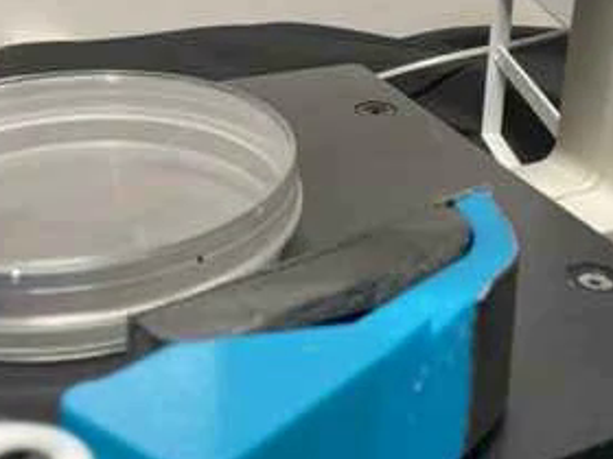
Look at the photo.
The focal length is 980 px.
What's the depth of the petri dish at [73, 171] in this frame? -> 20.9 cm
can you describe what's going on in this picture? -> a clear, round plastic dish sits on a dark, flat surface with screws in it. a blue and black gripper part reaches in at the front, right beside the dish. behind them there's some black material, a white cable and a pale frame-like structure on the right.
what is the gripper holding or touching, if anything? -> its dark pad is right up by the side of a clear round dish, but it's hard to tell if it's actually gripping it.
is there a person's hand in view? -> no, no hand is visible
